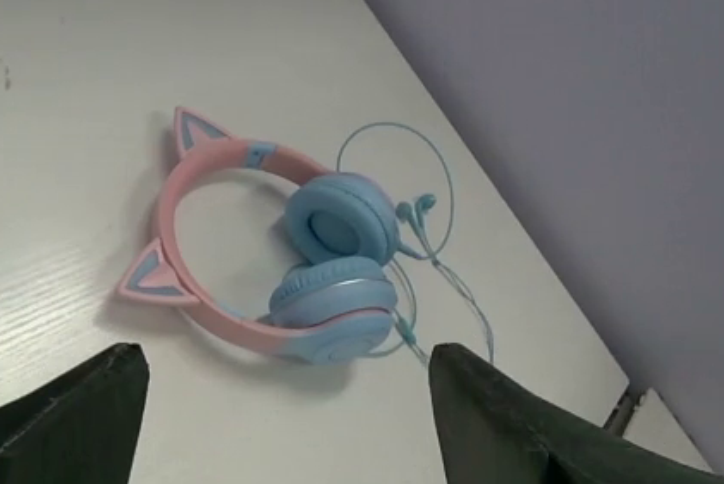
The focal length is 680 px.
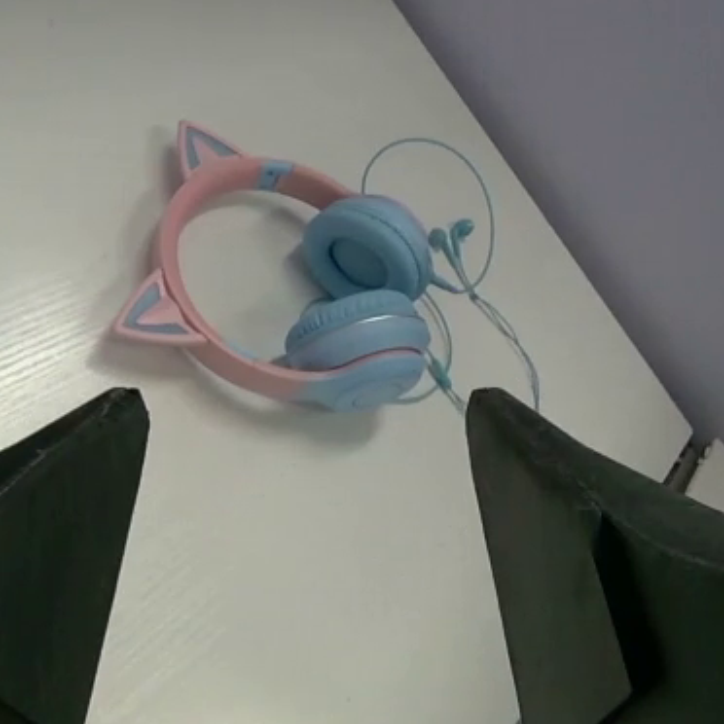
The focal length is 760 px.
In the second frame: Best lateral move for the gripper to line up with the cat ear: left.
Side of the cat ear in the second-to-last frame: left.
